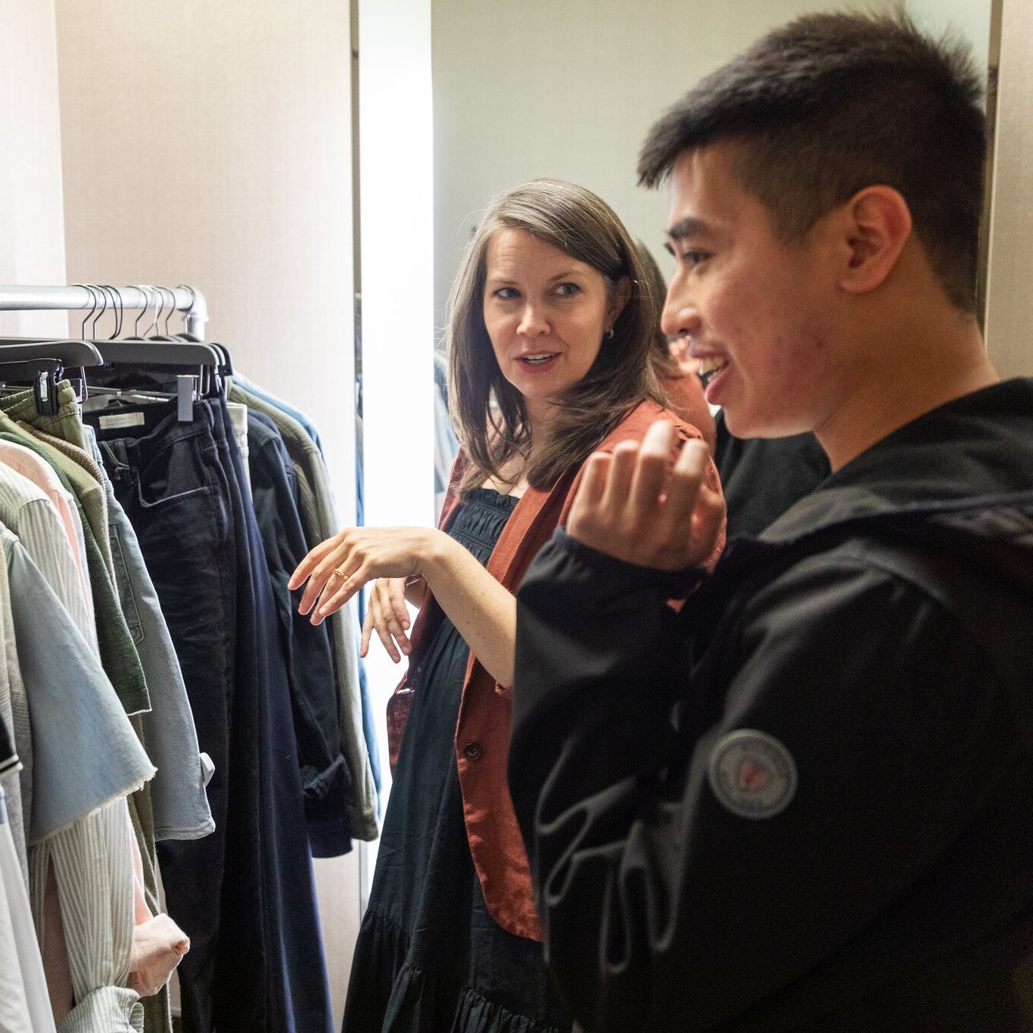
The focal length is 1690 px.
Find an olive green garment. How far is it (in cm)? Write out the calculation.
Pixel: (341, 620)
Endpoints: (279, 409), (375, 837)
Size in pixels = √((375 − 279)² + (837 − 409)²) = 439 px
Actual size ≈ 55.8 cm
Distance = focal length × actual size ÷ size in pixels = 1690 × 55.8 ÷ 439 = 214.8 cm
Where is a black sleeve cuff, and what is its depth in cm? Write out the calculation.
Pixel: (620, 570)
Endpoints: (543, 549), (692, 589)
Size in pixels = √((692 − 543)² + (589 − 549)²) = 154 px
Actual size ≈ 10.8 cm
Distance = focal length × actual size ÷ size in pixels = 1690 × 10.8 ÷ 154 = 118.5 cm
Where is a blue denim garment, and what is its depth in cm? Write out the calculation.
Pixel: (160, 686)
Endpoints: (89, 426), (191, 838)
Size in pixels = √((191 − 89)² + (838 − 426)²) = 424 px
Actual size ≈ 46.4 cm
Distance = focal length × actual size ÷ size in pixels = 1690 × 46.4 ÷ 424 = 184.9 cm
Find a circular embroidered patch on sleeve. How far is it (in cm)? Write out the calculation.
Pixel: (752, 774)
Endpoints: (720, 738), (783, 810)
Size in pixels = √((783 − 720)² + (810 − 738)²) = 96 px
Actual size ≈ 6.3 cm
Distance = focal length × actual size ÷ size in pixels = 1690 × 6.3 ÷ 96 = 110.9 cm
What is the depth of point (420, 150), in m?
2.437
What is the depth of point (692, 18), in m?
2.229
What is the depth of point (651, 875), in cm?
113.7
